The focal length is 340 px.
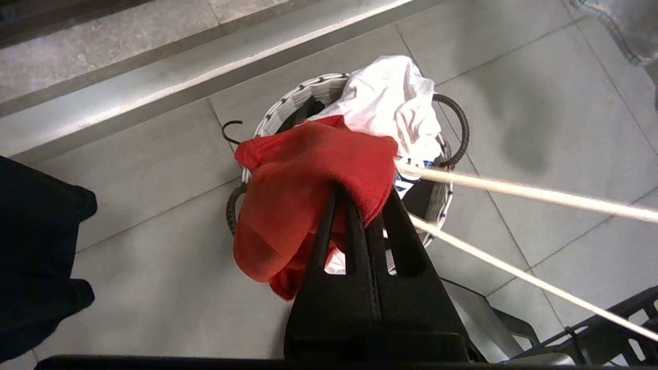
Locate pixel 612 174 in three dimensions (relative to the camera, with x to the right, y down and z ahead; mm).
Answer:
(897, -46, 1064)

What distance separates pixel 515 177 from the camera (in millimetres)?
1021

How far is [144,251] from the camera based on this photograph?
0.85 m

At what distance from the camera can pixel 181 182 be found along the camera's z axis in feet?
2.90

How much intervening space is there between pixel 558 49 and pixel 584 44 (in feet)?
0.34

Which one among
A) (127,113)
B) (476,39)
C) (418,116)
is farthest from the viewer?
(476,39)

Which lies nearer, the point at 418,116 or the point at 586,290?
the point at 418,116

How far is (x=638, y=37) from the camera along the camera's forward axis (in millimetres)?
601

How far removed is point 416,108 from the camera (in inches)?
22.60

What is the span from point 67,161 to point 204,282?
1.541 ft

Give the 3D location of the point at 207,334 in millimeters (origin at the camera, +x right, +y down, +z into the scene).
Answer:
(-306, 362, 832)

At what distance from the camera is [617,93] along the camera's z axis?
1122mm

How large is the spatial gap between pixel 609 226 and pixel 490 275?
0.43m

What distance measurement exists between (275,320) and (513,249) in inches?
27.68

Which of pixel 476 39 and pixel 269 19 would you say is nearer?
pixel 269 19

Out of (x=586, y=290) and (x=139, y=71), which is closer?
(x=139, y=71)

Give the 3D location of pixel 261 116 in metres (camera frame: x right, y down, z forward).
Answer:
(-0.192, -0.203, 0.938)

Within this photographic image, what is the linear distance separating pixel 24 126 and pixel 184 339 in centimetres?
58.8

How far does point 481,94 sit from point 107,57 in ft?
3.26

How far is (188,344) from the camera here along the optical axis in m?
0.82

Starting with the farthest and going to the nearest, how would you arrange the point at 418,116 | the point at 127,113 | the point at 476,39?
the point at 476,39 > the point at 127,113 > the point at 418,116

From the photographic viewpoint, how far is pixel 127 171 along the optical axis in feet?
2.86

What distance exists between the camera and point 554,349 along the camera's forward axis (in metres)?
0.48
